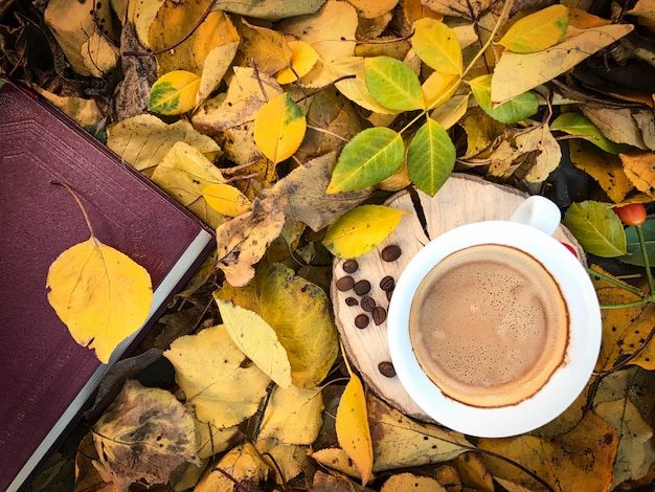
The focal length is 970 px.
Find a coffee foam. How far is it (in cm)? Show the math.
Location: (490, 325)
Endpoints: (477, 247), (500, 404)
Apparent size = sqrt((500 - 477)**2 + (404 - 247)**2) = 159 px
True size ~ 8.2 cm
Distance = focal length * true size / apparent size = 970 * 8.2 / 159 = 50.0 cm
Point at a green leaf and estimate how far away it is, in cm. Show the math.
Location: (361, 229)
Endpoints: (325, 246), (402, 210)
Apparent size = sqrt((402 - 325)**2 + (246 - 210)**2) = 85 px
True size ~ 4.3 cm
Distance = focal length * true size / apparent size = 970 * 4.3 / 85 = 49.1 cm
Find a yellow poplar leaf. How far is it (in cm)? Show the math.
Location: (550, 60)
Endpoints: (492, 87), (629, 24)
Apparent size = sqrt((629 - 492)**2 + (87 - 24)**2) = 151 px
True size ~ 7.4 cm
Distance = focal length * true size / apparent size = 970 * 7.4 / 151 = 47.5 cm
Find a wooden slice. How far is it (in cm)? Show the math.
Location: (410, 241)
Endpoints: (349, 358), (479, 178)
Apparent size = sqrt((479 - 349)**2 + (358 - 178)**2) = 222 px
True size ~ 11.5 cm
Distance = focal length * true size / apparent size = 970 * 11.5 / 222 = 50.2 cm
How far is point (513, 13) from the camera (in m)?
0.492
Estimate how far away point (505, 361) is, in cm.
50.1
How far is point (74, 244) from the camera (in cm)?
47.9
